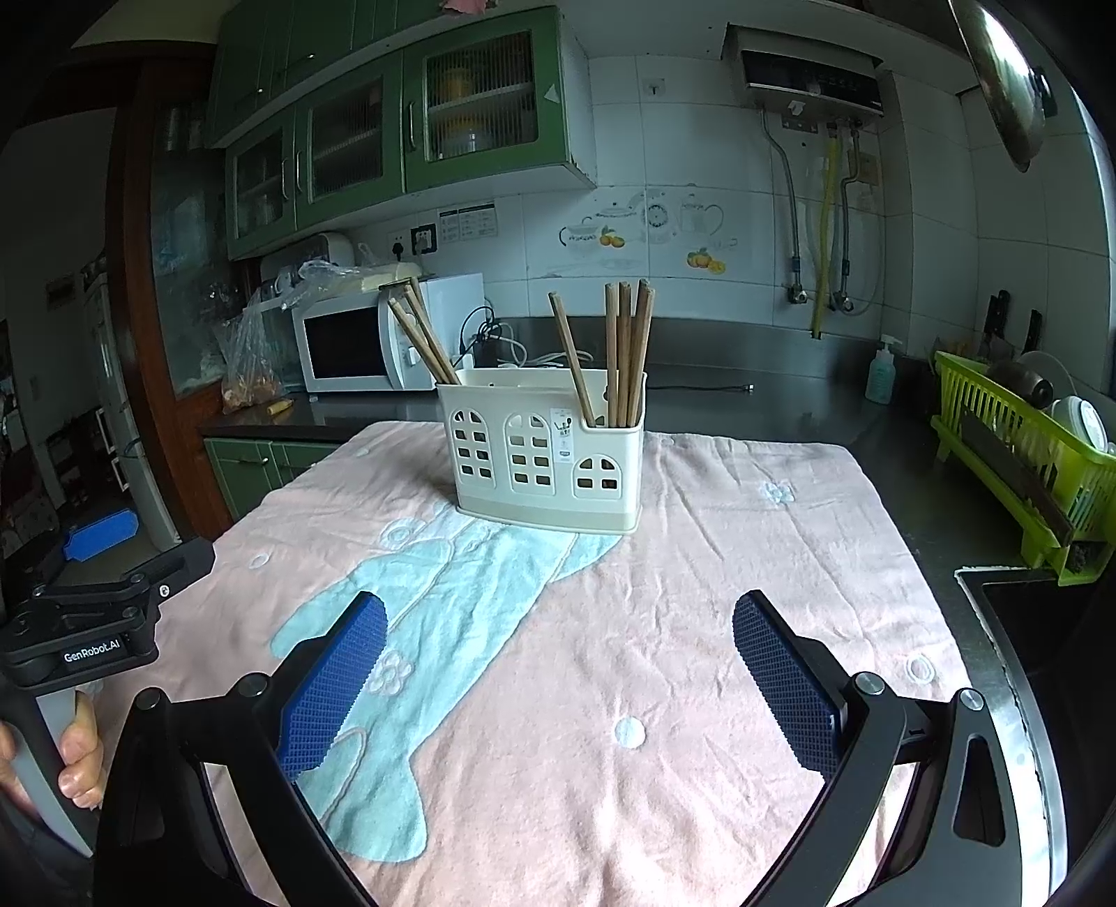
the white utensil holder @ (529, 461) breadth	19.0 centimeters
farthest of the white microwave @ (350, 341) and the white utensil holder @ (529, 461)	The white microwave
